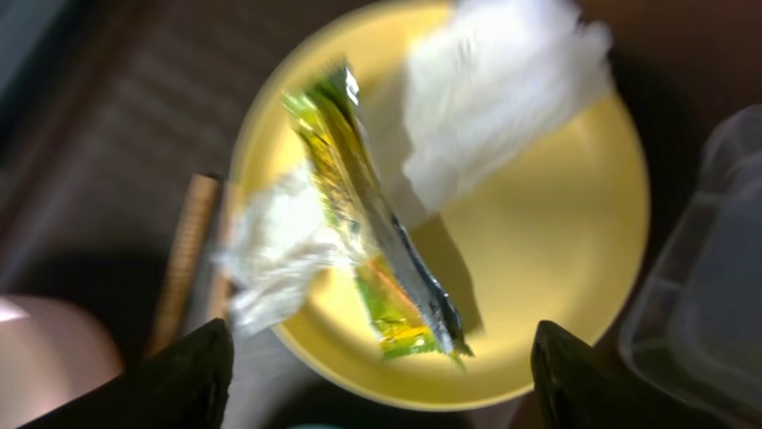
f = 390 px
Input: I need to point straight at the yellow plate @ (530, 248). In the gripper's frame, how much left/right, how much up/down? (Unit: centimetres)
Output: 7.4 cm right, 2.3 cm down.
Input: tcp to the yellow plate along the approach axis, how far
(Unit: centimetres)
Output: 9.4 cm.
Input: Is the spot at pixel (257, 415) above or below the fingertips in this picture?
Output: Below.
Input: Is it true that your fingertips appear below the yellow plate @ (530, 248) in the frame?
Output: Yes.
